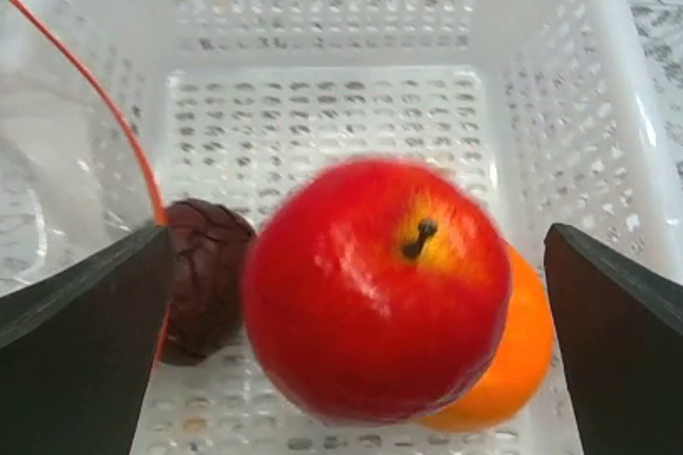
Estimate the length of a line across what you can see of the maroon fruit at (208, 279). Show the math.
Physical size ≈ 6.5 cm
Edge pixels: (205, 357), (211, 203)
Apparent size = √((211 − 205)² + (357 − 203)²) = 154 px
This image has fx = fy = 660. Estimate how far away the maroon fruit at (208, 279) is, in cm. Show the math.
Distance from the camera = focal length × physical size ÷ apparent size = 660 × 6.5 ÷ 154 = 27.9 cm
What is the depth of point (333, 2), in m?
0.353
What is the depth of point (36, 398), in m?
0.088
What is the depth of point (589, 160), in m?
0.289
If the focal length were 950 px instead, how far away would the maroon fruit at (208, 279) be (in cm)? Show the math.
Distance from the camera = focal length × physical size ÷ apparent size = 950 × 6.5 ÷ 154 = 40.1 cm
